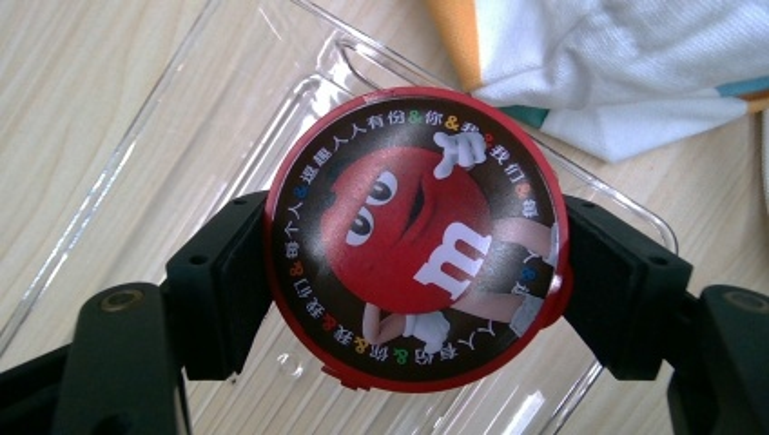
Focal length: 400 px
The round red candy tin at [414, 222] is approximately 6.0 cm in width.
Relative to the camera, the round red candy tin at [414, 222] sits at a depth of 7.8 cm.
